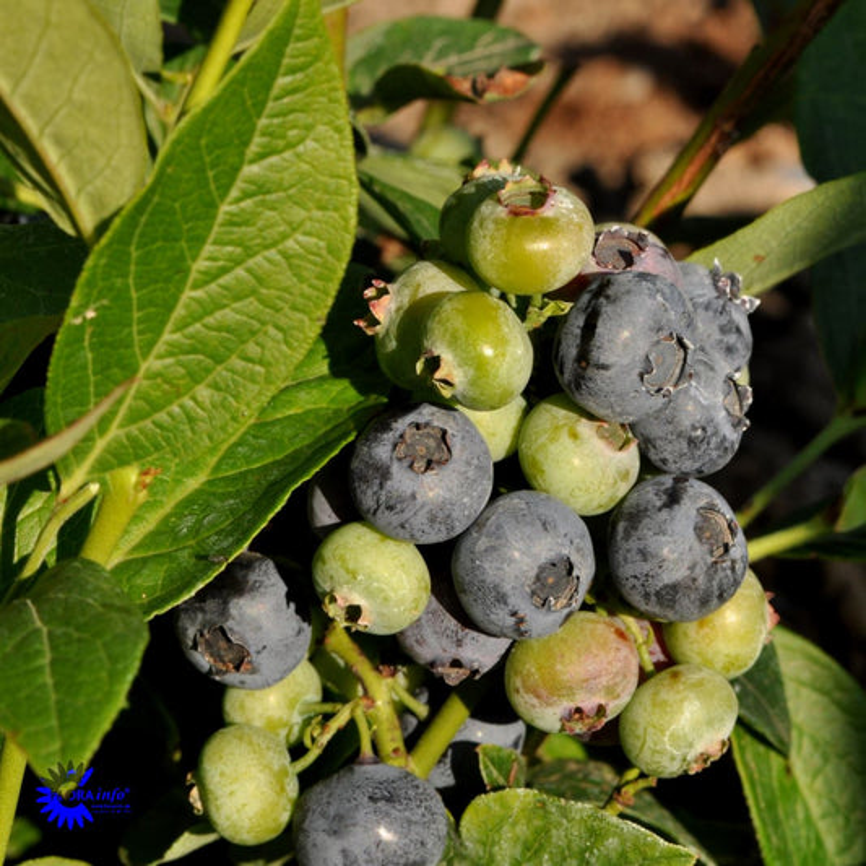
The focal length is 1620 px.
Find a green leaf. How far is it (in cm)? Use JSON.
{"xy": [260, 462], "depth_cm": 16.7}
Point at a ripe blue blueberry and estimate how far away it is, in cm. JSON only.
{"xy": [371, 819], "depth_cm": 15.9}
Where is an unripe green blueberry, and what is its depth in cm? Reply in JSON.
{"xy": [572, 675], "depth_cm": 16.3}
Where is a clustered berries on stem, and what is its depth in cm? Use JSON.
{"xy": [504, 528], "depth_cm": 15.8}
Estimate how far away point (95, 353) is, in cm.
15.1
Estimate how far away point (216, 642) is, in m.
0.167
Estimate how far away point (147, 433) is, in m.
0.155
